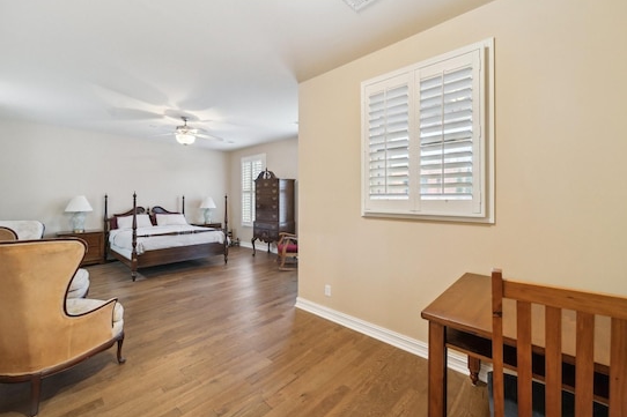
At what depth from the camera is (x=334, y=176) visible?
109 inches

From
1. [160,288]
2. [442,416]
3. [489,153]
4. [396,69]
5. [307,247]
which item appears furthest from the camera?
[160,288]

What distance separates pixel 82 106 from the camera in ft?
13.2

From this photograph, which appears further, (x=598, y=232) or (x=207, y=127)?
(x=207, y=127)

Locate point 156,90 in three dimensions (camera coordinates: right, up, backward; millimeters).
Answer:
(-1992, 1507, -3357)

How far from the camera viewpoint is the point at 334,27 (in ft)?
6.98

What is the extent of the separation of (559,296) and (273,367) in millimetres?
1863

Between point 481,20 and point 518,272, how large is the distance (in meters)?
1.80

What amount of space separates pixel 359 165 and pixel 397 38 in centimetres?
113

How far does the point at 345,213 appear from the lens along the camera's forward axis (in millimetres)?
2706

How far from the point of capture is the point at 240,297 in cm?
346

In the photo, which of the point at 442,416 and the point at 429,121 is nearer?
the point at 442,416

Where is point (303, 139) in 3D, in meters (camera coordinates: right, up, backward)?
(-0.11, 0.82, -3.09)

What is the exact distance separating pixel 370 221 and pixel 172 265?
4303mm

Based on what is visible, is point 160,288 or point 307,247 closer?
point 307,247

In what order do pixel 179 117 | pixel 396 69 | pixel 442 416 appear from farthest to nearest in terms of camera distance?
pixel 179 117 > pixel 396 69 > pixel 442 416

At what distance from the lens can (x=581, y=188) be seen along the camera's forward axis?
157 centimetres

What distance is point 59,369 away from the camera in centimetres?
167

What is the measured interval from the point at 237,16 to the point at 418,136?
5.55ft

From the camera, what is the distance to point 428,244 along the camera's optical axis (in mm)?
2146

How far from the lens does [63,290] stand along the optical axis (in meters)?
1.61

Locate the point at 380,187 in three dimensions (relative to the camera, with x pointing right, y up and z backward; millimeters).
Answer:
(602, 192, -2385)

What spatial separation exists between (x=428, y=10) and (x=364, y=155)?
1162 mm
